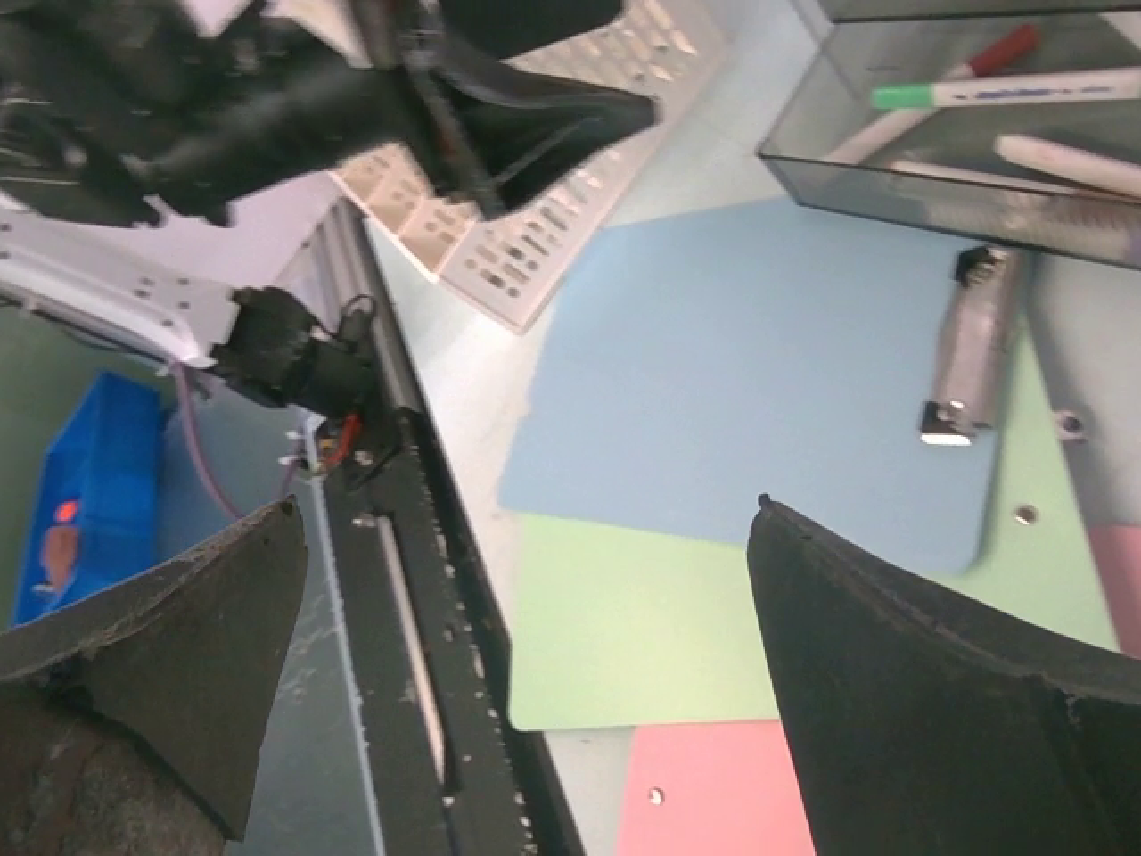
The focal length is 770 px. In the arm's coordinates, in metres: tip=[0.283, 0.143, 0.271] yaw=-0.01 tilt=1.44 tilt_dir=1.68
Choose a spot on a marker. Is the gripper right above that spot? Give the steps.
Marker: pixel (1113, 84)
Spot straight below the gripper: (924, 687)
Error right in the picture ≈ 0.141 m
Error up in the picture ≈ 0.238 m
Picture right, in the arm's axes = (cos(yaw), sin(yaw)) = (cos(-0.01), sin(-0.01)) = (1.000, -0.010)
Picture up, in the arm's axes = (-sin(yaw), cos(yaw)) = (0.010, 1.000)
Move = error right × picture right + error up × picture up = 0.141 × (1.000, -0.010) + 0.238 × (0.010, 1.000) = (0.143, 0.237) m
New position = tip + move = (0.283, 0.143) + (0.143, 0.237) = (0.426, 0.380) m
Length of the move = √(0.143² + 0.237²) = 0.277 m
Lined up (within 0.02 m)? 0.277 ≥ 0.02, so no
